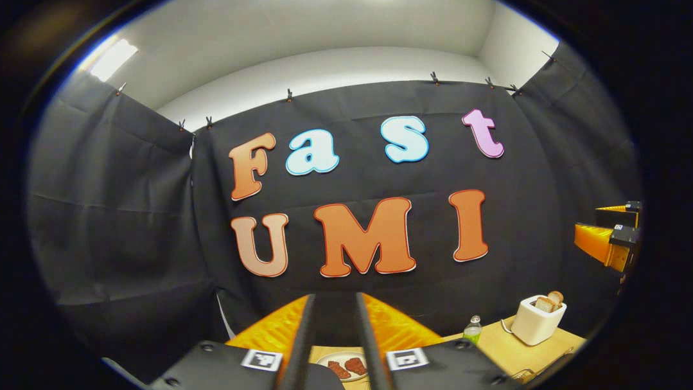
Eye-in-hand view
[request] Let me know the depth of the point at (412, 166). In cm, please. Answer in JSON.
[reply] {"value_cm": 78.6}
[request] Let me know the depth of the point at (376, 67). In cm, please. Answer in JSON.
[reply] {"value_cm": 160.8}
[request] Let me know the depth of the point at (270, 74). In cm, please. Answer in JSON.
[reply] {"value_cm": 161.9}
[request] Let me know the depth of the point at (443, 150). In cm, please. Answer in JSON.
[reply] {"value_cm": 78.0}
